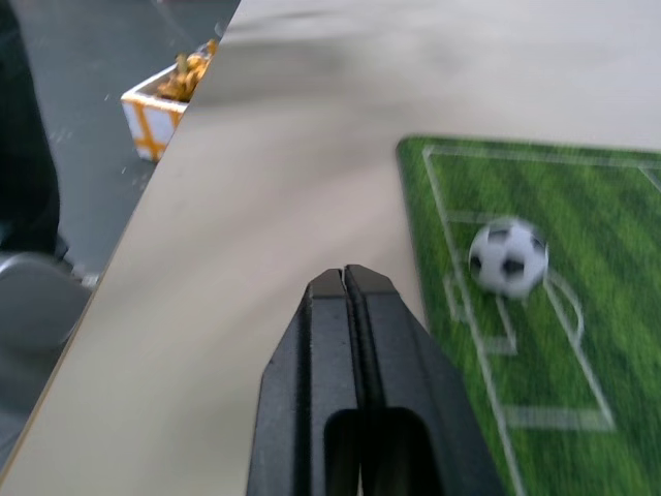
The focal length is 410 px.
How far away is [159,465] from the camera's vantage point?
0.093 m

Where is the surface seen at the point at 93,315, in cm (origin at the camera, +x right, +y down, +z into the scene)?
(-7.0, 2.1, 12.3)

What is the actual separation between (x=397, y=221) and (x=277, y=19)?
0.799ft

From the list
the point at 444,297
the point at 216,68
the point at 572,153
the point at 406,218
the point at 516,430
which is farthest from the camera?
the point at 216,68

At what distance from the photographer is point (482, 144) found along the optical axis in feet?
0.637

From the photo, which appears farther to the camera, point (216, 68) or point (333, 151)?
point (216, 68)

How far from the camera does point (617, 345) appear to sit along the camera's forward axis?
0.120 metres

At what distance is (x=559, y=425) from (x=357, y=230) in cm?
8.5

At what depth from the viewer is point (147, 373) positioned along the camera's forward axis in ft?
0.360

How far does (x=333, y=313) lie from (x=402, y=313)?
1.1 cm

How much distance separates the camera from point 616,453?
0.327ft

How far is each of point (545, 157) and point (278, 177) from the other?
0.410 feet

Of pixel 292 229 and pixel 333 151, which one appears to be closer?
pixel 292 229

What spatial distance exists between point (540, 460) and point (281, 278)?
8.7 cm

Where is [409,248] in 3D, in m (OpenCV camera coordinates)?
(0.030, 0.000, 0.146)

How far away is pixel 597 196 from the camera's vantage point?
0.558 ft

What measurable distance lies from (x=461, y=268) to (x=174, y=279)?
0.314ft

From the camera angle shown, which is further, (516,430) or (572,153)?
(572,153)

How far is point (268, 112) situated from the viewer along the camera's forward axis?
0.212m

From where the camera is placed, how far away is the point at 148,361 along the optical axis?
0.113m

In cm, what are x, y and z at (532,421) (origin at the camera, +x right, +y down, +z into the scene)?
(5.4, 4.5, 10.5)

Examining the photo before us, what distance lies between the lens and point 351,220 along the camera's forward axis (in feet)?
0.510

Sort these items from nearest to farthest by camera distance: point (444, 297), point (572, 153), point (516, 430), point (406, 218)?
point (516, 430) → point (444, 297) → point (406, 218) → point (572, 153)
